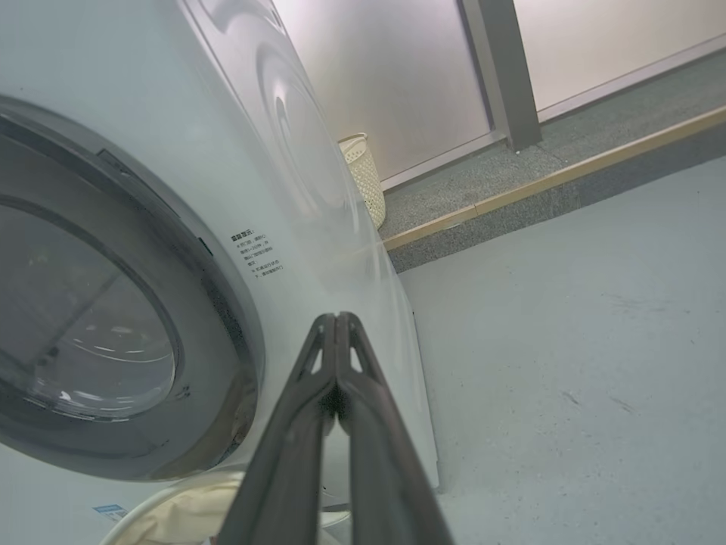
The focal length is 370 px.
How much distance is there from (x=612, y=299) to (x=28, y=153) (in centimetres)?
83.8

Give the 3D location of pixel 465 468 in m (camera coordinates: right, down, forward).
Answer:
(0.151, 0.291, 0.561)

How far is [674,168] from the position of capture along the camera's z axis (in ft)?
2.909

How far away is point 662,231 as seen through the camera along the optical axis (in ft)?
2.552

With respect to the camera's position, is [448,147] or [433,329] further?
[448,147]

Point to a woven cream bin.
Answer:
(363, 179)

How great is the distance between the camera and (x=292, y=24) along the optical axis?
102.0cm

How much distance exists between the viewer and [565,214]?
0.951 metres

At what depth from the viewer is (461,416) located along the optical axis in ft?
2.071

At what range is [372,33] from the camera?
1.063 meters

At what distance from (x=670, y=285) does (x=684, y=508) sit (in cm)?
38.5

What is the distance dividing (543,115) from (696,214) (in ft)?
1.636

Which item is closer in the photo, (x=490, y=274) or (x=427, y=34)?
(x=490, y=274)

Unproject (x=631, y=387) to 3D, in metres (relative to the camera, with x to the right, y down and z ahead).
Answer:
(0.391, 0.168, 0.561)

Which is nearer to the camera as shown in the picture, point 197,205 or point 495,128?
point 197,205

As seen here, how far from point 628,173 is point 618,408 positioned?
2.000 feet

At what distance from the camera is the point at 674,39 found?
40.18 inches

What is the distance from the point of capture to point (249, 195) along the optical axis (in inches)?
11.96

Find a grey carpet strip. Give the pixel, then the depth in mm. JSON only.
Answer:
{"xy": [535, 162], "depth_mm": 986}
